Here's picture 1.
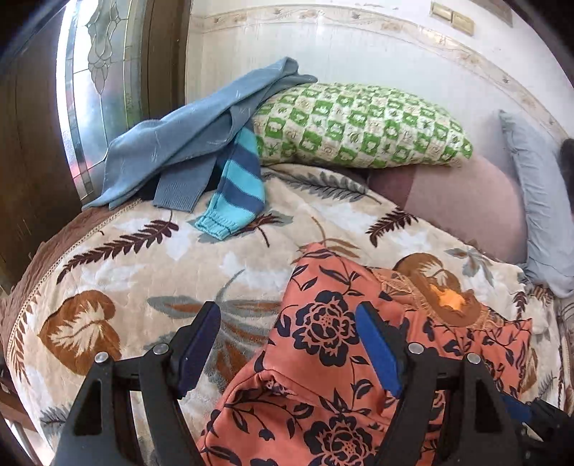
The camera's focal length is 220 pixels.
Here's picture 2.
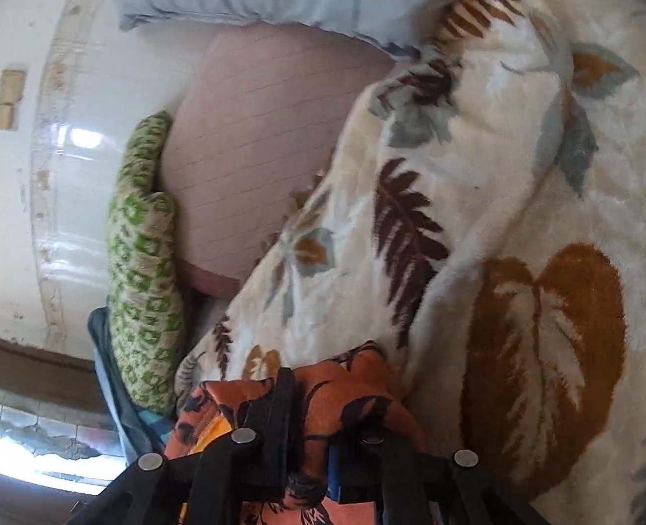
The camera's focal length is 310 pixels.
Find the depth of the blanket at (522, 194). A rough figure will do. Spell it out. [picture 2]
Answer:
fourteen centimetres
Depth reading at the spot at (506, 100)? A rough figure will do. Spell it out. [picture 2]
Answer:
sixteen centimetres
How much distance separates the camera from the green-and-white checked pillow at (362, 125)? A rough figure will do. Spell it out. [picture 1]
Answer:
thirty-seven centimetres
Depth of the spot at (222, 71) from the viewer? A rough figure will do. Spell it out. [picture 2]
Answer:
thirty-four centimetres
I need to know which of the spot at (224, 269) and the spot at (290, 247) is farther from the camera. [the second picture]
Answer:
the spot at (224, 269)
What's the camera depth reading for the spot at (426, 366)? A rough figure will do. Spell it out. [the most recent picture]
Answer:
seventeen centimetres
